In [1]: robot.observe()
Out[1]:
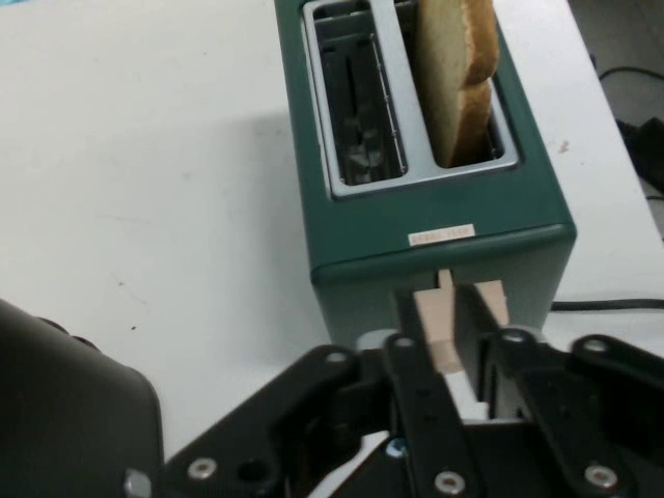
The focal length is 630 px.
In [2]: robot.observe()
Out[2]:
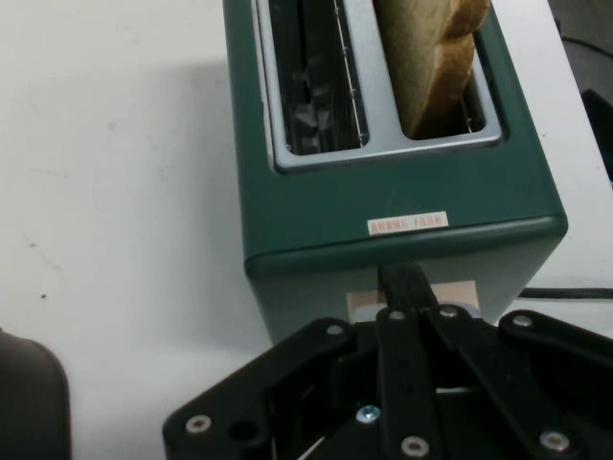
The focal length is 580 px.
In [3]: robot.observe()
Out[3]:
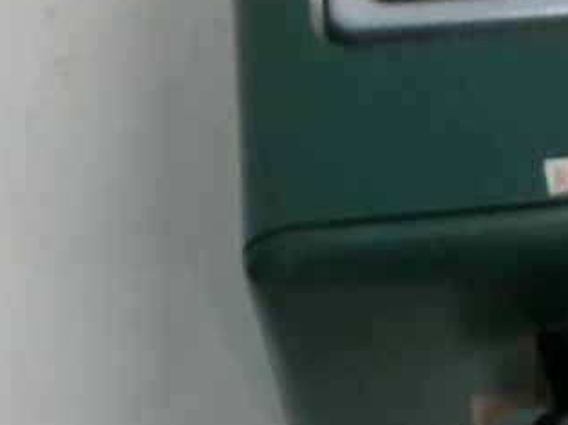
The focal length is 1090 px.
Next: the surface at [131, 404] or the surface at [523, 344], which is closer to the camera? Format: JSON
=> {"result": "surface at [523, 344]"}
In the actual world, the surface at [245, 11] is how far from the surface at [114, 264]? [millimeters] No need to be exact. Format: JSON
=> {"result_mm": 165}
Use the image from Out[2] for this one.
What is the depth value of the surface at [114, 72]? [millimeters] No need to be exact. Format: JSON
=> {"result_mm": 462}
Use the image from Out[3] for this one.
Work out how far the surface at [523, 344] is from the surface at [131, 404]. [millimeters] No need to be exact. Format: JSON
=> {"result_mm": 152}
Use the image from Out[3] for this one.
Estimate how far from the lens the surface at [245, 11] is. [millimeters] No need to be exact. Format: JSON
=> {"result_mm": 192}
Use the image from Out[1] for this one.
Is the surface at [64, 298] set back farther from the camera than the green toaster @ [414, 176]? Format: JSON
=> {"result": true}
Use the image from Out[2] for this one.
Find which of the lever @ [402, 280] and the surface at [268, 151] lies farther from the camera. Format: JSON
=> {"result": "surface at [268, 151]"}
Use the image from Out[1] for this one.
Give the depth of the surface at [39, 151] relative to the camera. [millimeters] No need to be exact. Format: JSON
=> {"result_mm": 560}
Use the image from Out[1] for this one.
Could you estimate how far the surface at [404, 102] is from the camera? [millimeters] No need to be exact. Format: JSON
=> {"result_mm": 328}
